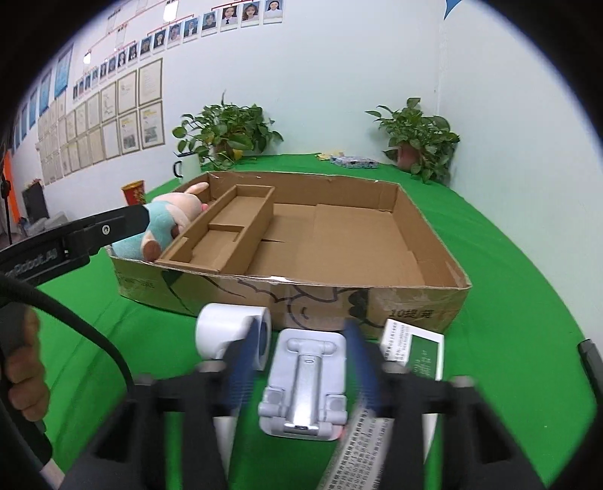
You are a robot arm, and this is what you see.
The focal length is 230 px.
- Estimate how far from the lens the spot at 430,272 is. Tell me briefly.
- 276mm.
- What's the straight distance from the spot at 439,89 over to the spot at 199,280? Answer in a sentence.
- It comes to 1345mm.
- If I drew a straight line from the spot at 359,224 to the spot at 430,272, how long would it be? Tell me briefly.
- Around 187mm.
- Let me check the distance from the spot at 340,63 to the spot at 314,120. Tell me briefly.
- Best guess: 362mm.
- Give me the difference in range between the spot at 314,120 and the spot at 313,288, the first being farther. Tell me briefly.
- Estimated 869mm.
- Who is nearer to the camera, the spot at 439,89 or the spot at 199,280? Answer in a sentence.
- I'd say the spot at 199,280.
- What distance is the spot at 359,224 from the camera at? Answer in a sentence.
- I'd estimate 431mm.
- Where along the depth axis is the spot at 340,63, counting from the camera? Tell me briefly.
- 854mm or so.
